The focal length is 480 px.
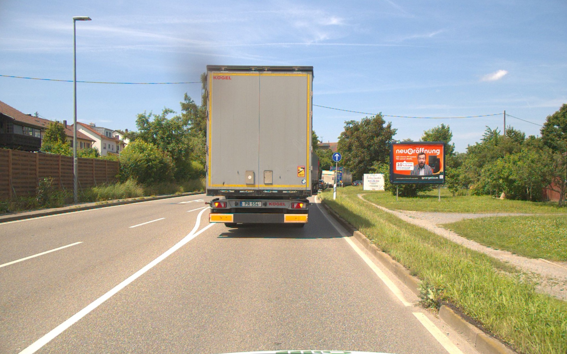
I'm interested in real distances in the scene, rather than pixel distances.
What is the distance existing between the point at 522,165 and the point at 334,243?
83.0ft

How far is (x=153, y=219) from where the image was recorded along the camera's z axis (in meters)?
16.1

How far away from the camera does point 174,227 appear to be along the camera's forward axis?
546 inches

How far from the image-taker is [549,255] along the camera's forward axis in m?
11.5

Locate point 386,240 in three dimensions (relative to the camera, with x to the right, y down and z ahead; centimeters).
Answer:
(202, 130, 976)

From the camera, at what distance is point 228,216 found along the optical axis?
11427mm

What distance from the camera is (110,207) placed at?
68.7 ft

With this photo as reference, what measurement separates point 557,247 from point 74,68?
20.0 m

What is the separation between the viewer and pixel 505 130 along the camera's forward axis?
7450 cm

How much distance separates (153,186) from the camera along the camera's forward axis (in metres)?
31.5

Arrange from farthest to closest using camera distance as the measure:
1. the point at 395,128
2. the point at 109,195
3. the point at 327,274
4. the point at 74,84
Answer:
the point at 395,128 > the point at 109,195 > the point at 74,84 > the point at 327,274

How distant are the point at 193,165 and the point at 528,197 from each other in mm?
27330

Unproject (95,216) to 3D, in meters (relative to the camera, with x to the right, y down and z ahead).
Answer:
(-6.70, 1.41, 16.59)

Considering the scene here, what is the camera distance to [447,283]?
5.70 metres

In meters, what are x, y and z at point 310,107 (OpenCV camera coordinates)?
(0.53, -1.51, 11.34)

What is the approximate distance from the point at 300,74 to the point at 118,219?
27.0 feet

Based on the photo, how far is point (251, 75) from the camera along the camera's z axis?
1140 centimetres

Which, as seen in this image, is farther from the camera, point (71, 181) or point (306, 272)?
point (71, 181)

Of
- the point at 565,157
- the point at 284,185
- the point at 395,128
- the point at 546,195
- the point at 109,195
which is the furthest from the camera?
the point at 395,128

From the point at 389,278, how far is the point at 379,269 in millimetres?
643

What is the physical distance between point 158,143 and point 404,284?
33.2 meters

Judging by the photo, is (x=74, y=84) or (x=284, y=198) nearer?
(x=284, y=198)

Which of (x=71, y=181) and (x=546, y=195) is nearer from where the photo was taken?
(x=71, y=181)
